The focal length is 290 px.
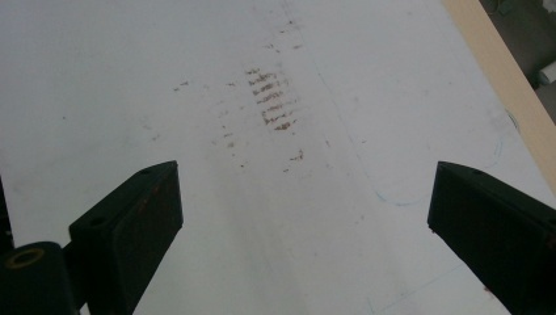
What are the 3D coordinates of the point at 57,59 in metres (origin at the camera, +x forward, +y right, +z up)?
(0.263, -0.205, 0.091)

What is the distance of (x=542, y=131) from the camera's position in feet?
1.172

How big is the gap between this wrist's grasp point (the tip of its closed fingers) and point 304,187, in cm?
16.2

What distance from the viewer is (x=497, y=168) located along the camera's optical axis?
316mm

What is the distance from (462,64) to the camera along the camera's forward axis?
1.134 ft

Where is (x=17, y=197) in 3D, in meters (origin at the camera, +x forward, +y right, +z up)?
(0.229, -0.211, -0.033)

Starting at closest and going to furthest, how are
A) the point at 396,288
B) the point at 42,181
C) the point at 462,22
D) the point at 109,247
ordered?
1. the point at 109,247
2. the point at 42,181
3. the point at 396,288
4. the point at 462,22

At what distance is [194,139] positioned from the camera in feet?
0.870

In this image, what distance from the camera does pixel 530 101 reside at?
14.45 inches

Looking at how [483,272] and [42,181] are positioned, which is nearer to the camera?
[483,272]

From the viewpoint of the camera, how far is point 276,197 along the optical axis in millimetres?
264

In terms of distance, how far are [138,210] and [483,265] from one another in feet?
0.299

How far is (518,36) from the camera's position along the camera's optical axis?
1384mm

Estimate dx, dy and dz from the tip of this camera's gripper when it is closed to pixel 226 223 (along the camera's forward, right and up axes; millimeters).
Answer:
(139, -54, -52)

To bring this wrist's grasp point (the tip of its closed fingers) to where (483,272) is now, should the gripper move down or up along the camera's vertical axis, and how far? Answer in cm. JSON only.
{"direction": "down", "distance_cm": 2.5}

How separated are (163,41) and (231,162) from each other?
0.142m

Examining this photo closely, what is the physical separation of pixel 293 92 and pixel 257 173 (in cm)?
9.4

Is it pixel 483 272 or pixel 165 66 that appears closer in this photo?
pixel 483 272

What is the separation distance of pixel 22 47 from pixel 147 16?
11.4 cm

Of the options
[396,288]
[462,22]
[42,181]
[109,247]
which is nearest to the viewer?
[109,247]

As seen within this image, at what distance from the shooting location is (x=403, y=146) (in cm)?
30.2

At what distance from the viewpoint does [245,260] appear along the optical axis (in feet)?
0.808

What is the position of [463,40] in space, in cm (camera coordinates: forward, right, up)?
(35.7, 23.5, 14.8)

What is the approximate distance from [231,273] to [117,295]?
0.628 ft

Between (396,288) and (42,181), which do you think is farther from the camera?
(396,288)

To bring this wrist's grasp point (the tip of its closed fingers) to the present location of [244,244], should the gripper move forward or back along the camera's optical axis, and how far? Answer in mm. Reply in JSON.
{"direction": "forward", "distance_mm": 137}

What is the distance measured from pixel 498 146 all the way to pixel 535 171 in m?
0.051
